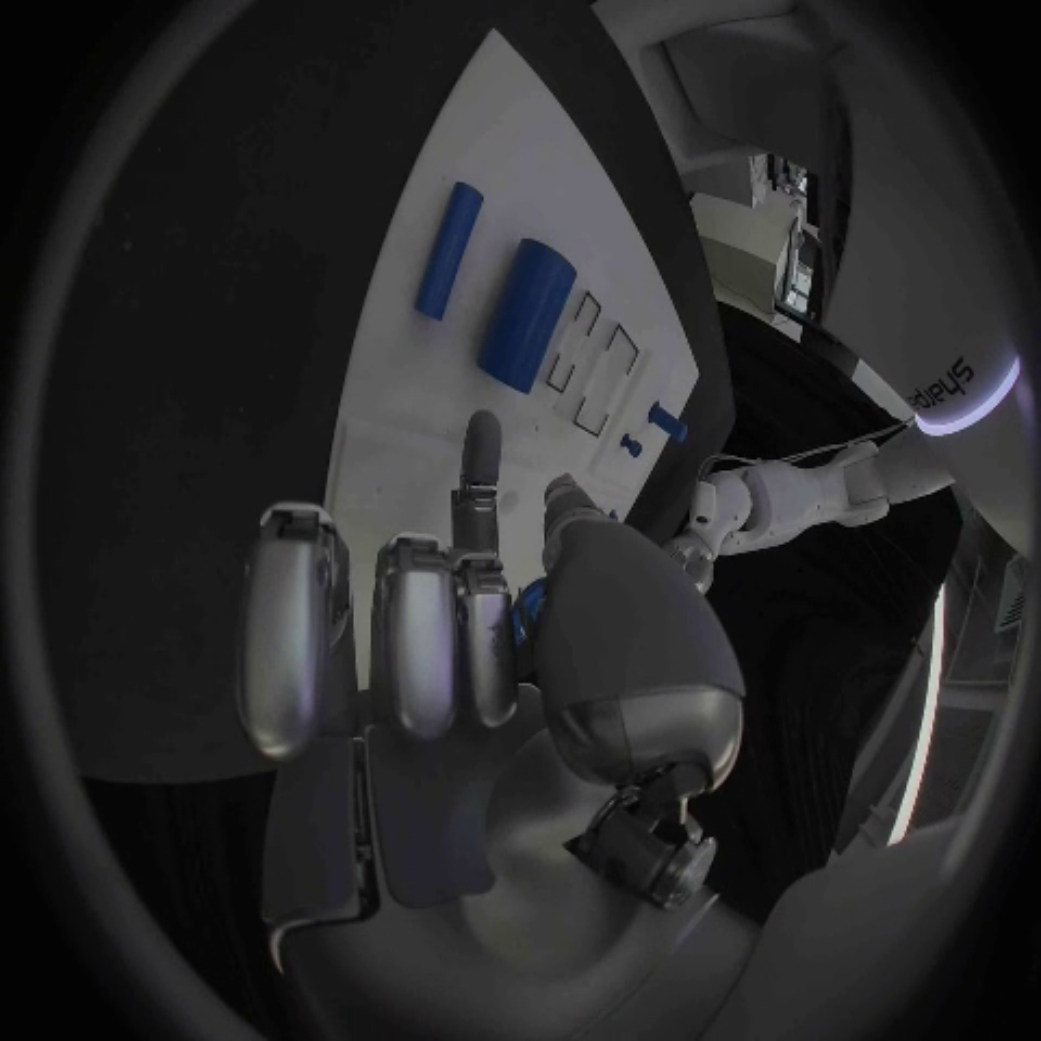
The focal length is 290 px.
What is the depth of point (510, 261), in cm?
13.7
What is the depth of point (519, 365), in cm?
13.7
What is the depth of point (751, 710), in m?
0.662
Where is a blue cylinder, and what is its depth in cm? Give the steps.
Location: (536, 291)
Opposite edges: (502, 380), (551, 250)
Size in the image = √((551 - 502)² + (380 - 250)²) = 139 px
True size ≈ 5.8 cm
Distance from the camera = focal length · true size / size in the image = 290 · 5.8 / 139 = 12.1 cm
